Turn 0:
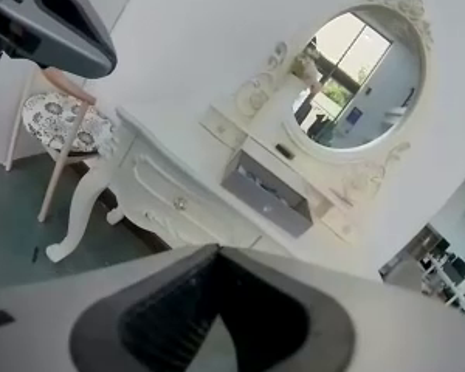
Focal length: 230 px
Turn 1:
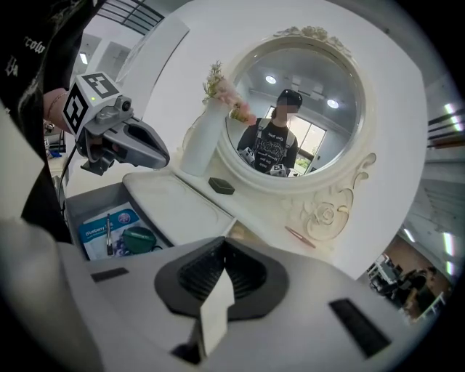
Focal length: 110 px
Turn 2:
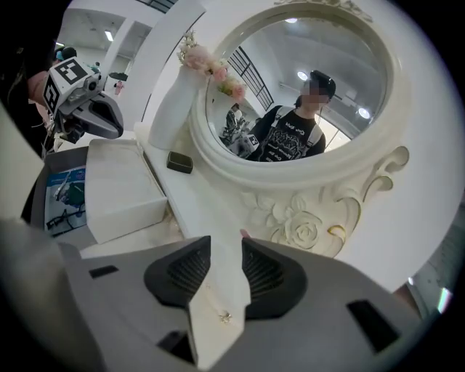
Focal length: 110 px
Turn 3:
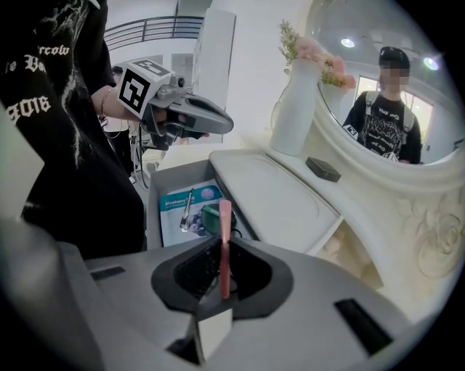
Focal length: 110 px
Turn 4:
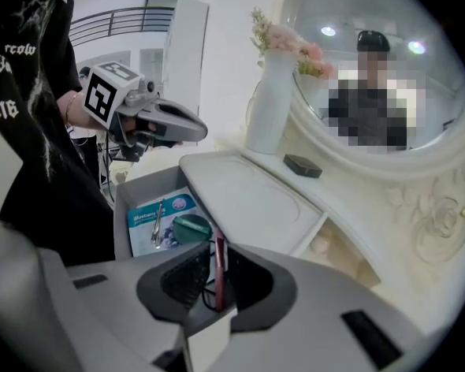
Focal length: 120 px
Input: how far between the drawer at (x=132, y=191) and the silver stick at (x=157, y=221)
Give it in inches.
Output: Approximately 3.3 inches
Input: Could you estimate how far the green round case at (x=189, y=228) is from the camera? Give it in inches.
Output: Approximately 6.0 inches
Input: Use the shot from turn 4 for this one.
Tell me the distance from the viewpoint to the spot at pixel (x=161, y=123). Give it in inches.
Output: Approximately 5.2 inches
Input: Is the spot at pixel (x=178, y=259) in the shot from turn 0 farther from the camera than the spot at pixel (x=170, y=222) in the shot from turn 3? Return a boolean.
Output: False
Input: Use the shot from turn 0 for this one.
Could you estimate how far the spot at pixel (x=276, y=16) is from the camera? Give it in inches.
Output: Approximately 27.4 inches
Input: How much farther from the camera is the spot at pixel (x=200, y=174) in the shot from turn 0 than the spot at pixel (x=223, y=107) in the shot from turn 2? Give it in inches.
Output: 7.3 inches
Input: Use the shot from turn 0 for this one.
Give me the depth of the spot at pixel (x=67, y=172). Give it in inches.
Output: Approximately 45.4 inches
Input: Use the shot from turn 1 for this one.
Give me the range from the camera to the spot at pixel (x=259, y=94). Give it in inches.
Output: Approximately 141.4 inches
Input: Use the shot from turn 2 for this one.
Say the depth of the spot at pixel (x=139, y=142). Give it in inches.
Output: Approximately 10.4 inches
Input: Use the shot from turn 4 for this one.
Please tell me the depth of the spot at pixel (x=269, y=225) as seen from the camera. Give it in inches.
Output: Approximately 5.2 inches
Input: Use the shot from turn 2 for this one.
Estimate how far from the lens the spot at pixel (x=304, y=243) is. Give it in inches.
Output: Approximately 6.0 inches
